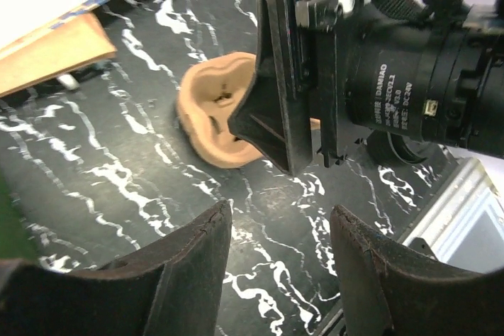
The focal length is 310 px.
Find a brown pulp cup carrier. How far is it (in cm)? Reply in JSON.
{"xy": [215, 81], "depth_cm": 30.9}
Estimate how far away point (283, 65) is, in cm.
14.0
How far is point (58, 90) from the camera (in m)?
0.305
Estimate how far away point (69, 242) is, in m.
0.303
